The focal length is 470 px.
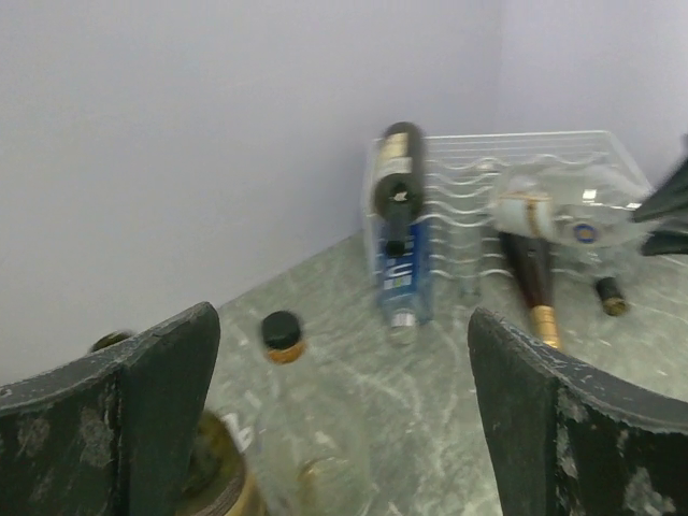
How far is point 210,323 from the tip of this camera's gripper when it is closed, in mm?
41

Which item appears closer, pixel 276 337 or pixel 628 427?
pixel 628 427

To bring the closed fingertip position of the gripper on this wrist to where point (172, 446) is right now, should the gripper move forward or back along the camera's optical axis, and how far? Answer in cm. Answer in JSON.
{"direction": "back", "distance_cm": 3.6}

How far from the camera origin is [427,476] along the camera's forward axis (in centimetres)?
46.6

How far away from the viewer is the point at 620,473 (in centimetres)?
6.0

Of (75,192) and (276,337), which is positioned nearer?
(276,337)

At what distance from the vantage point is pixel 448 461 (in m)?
0.47

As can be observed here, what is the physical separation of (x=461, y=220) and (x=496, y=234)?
0.274 ft

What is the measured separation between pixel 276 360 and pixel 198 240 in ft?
1.26

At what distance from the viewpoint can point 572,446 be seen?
0.07 metres

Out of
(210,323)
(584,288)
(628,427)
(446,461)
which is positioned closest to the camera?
(628,427)

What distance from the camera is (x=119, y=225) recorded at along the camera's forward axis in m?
0.58

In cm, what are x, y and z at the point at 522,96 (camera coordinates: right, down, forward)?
(34.0, -30.6, 86.4)

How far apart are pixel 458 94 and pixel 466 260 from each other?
329 millimetres

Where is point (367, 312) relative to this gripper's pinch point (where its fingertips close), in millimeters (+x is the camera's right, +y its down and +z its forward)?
(34, 59, 513)

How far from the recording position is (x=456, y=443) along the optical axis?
1.608 feet

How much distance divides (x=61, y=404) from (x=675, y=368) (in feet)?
2.10

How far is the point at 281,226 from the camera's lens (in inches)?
28.46

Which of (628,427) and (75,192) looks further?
(75,192)

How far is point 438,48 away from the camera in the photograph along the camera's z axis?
76.4cm

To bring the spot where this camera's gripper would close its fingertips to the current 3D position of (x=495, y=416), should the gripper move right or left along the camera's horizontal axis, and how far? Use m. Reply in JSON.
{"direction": "right", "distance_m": 0.039}

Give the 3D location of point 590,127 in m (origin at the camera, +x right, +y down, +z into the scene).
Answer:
(0.428, -0.226, 0.784)

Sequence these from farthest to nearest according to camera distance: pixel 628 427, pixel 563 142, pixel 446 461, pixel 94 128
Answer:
pixel 563 142 > pixel 94 128 > pixel 446 461 > pixel 628 427

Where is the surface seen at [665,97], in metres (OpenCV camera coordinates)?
(0.482, -0.240, 0.670)

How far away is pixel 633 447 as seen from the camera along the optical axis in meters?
0.06

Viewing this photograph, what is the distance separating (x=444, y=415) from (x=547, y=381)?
1.533 ft

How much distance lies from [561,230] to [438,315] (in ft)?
0.66
